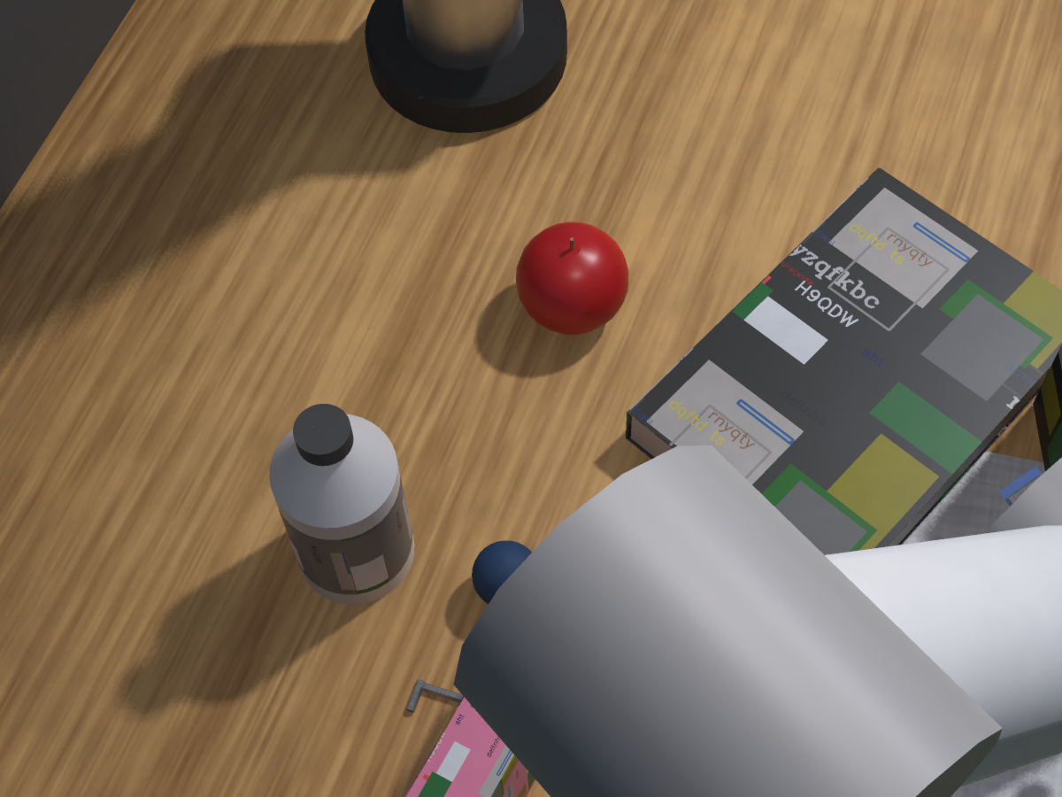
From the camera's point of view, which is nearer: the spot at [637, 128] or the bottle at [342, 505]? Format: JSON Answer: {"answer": "bottle at [342, 505]"}
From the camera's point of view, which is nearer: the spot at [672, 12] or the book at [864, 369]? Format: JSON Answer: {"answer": "book at [864, 369]"}
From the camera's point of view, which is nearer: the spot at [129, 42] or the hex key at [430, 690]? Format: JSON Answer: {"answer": "hex key at [430, 690]"}
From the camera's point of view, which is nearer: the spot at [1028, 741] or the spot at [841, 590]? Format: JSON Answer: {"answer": "spot at [841, 590]"}
